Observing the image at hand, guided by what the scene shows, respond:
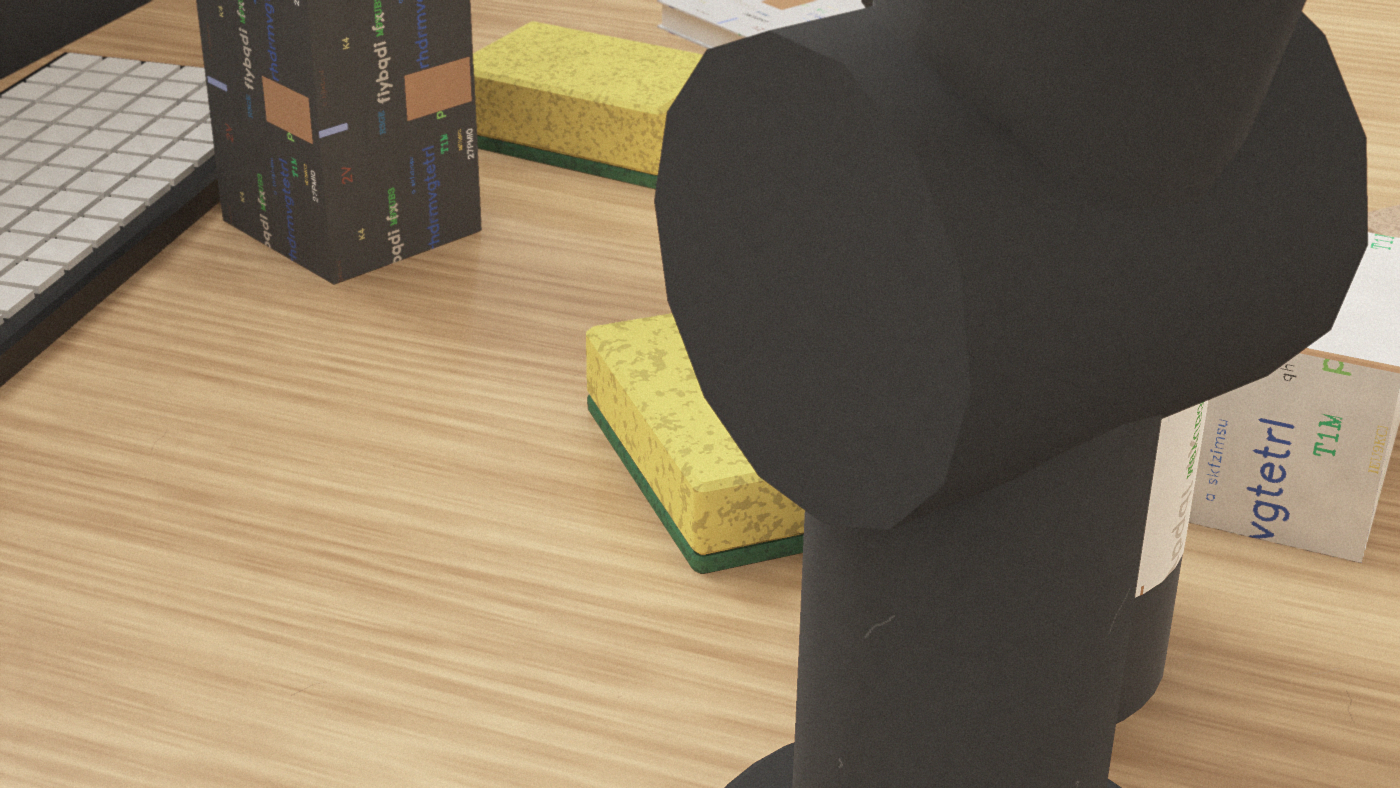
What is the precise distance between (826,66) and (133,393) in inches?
16.25

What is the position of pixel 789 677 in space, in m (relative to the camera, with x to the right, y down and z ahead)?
(0.024, 0.075, 0.518)

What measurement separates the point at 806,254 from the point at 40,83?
621 mm

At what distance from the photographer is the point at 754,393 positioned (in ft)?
1.08

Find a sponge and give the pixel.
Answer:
(578, 100)

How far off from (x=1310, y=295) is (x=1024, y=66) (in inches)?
3.07

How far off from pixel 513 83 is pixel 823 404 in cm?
51.1

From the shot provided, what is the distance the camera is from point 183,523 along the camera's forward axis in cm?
57.8

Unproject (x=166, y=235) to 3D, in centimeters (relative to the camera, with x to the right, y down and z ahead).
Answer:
(-20.0, -5.9, 73.4)

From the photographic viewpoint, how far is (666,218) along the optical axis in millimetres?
338

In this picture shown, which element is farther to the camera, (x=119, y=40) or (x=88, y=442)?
(x=119, y=40)

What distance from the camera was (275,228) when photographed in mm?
729

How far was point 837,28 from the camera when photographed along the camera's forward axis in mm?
299

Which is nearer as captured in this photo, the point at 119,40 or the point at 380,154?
the point at 380,154

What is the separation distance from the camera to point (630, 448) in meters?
0.60

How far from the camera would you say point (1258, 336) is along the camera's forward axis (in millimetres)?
323

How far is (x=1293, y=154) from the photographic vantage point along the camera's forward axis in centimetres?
31.2

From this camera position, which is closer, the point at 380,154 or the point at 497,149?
the point at 380,154
